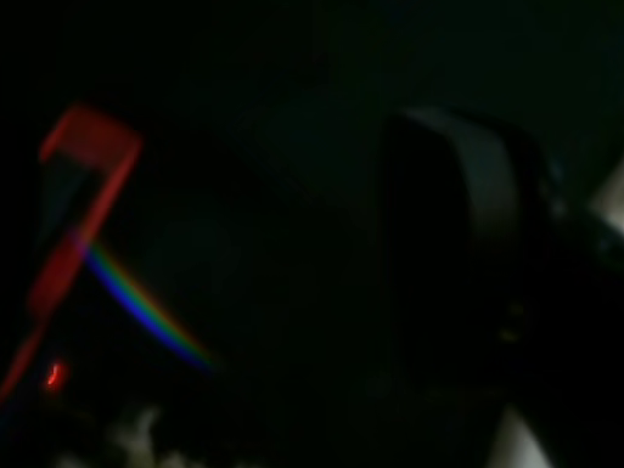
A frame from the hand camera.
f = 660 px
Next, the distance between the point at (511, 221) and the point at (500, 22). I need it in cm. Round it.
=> 18 cm.
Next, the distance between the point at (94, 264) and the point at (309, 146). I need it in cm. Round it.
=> 8 cm.
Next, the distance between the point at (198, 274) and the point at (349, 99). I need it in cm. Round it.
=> 8 cm.
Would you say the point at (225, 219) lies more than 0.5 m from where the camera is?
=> No.
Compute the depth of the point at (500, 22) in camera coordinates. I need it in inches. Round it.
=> 10 in.
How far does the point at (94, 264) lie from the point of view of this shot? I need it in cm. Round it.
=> 21 cm.
